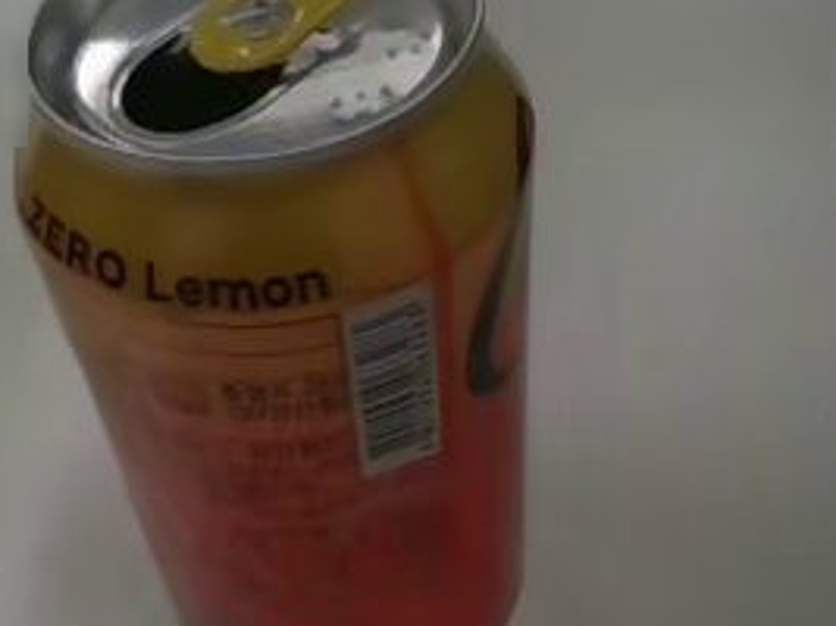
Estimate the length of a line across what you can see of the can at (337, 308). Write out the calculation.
True size ≈ 6.0 cm
Opposite edges: (54, 302), (524, 313)
Size in pixels = sqrt((524 - 54)^2 + (313 - 302)^2) = 470 px
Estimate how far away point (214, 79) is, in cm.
14.2
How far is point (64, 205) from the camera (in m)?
0.140
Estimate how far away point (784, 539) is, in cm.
23.4
